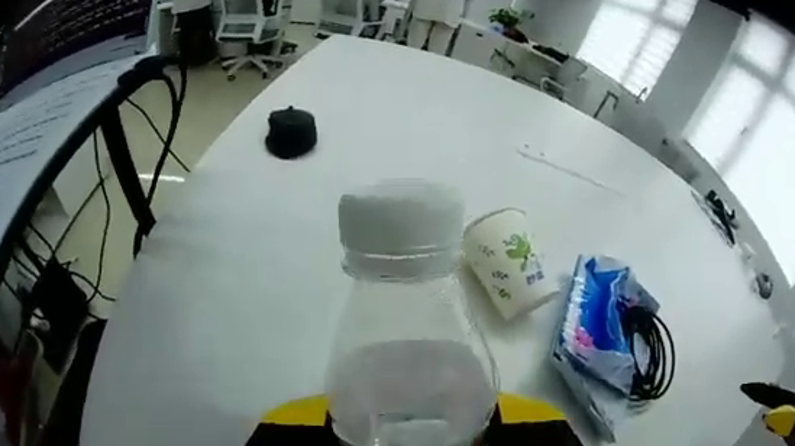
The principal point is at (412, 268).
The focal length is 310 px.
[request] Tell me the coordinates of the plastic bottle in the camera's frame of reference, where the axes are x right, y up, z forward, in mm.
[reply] (0, -31, 77)
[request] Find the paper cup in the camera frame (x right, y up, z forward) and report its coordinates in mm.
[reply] (69, 7, 236)
